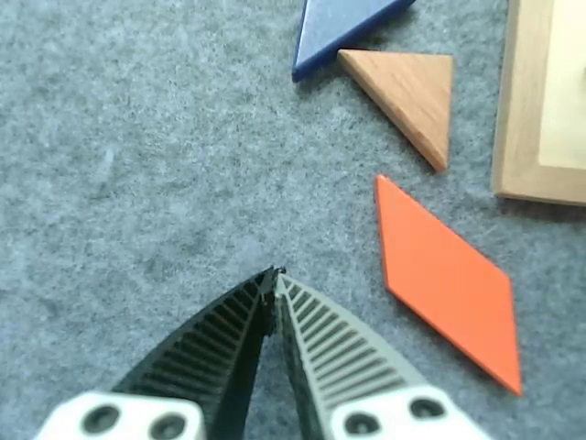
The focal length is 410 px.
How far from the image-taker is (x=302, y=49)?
12.5 cm

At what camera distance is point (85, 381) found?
0.13 m

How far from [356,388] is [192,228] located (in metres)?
0.08

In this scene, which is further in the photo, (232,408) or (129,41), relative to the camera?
(129,41)

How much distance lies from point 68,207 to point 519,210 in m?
0.14

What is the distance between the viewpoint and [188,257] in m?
0.13

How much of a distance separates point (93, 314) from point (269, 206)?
67mm

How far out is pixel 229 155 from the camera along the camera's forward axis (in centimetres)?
13.5

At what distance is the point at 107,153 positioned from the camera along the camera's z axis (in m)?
0.14

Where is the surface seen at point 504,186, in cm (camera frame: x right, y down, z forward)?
(6.2, -1.0, 12.1)

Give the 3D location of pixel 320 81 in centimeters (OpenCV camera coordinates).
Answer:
(0.9, -4.5, 13.5)

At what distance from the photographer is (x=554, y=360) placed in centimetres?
12.6

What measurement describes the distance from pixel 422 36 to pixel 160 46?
86mm

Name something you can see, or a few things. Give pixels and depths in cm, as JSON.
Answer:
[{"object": "orange parallelogram", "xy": [450, 283], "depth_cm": 12.0}]

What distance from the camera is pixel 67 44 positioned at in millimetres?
139

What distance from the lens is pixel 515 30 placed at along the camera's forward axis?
125 mm

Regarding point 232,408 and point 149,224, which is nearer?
point 232,408
